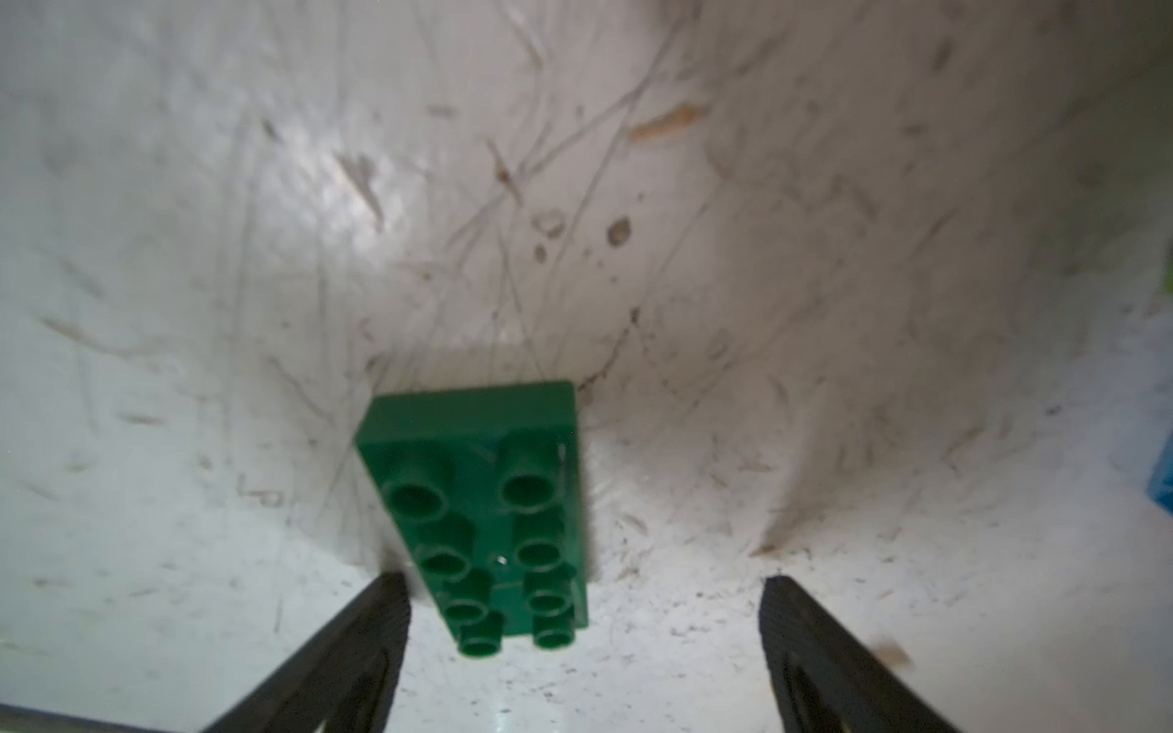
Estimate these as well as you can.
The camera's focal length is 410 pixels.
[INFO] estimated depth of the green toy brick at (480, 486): 7 cm
